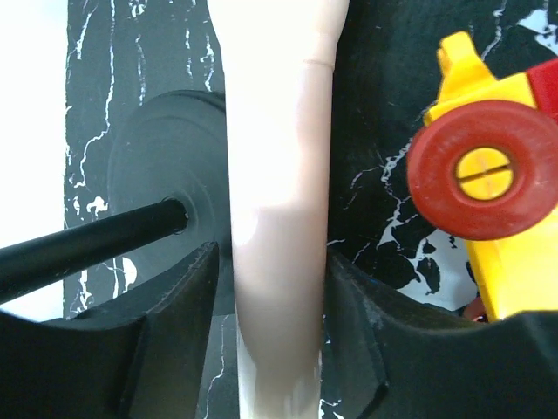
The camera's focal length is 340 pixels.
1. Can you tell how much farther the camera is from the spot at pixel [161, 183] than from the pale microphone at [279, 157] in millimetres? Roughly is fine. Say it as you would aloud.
sixty-five millimetres
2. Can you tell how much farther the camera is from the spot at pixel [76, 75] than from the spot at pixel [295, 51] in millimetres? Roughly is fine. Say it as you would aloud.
one hundred eight millimetres
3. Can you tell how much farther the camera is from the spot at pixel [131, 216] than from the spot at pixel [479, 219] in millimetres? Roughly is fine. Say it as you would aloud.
seventy-five millimetres
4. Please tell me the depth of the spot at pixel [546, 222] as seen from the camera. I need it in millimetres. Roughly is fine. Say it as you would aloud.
seventy millimetres
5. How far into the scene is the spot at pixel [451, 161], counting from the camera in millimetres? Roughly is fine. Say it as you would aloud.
sixty-four millimetres
